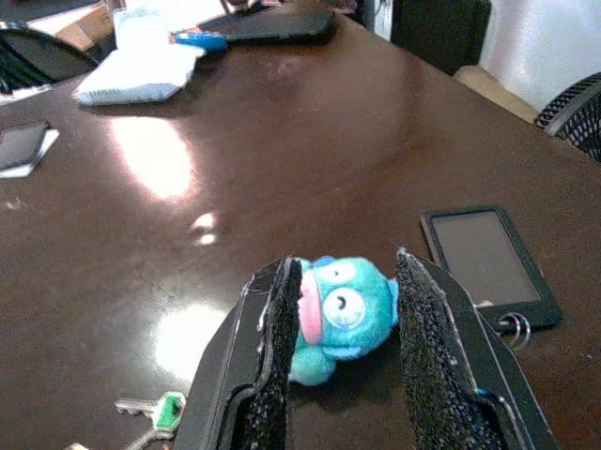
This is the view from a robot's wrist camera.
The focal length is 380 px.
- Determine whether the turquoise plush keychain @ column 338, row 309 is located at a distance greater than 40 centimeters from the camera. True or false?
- false
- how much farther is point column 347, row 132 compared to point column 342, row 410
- Point column 347, row 132 is 16.6 centimeters farther back.
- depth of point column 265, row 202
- Estimated at 33.9 centimeters.
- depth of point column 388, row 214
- Looks like 31.0 centimeters.
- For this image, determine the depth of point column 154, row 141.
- Looks like 42.6 centimeters.
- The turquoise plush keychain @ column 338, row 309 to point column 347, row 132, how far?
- Close to 22.2 centimeters.
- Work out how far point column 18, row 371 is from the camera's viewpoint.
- Roughly 26.3 centimeters from the viewpoint.
